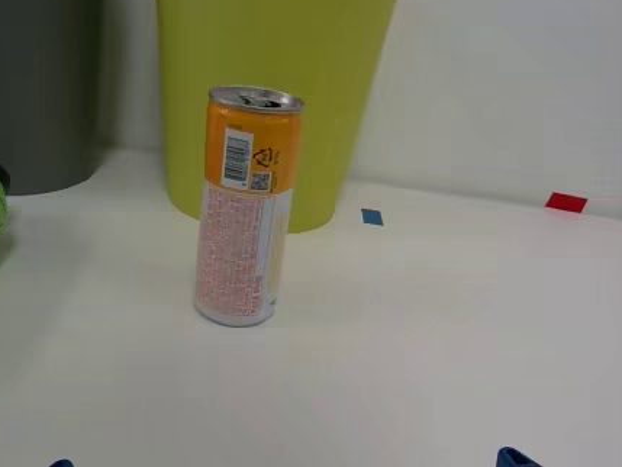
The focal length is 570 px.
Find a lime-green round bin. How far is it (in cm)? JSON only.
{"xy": [280, 44], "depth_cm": 39.0}
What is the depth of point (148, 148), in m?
0.61
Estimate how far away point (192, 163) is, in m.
0.46
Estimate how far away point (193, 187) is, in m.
0.47
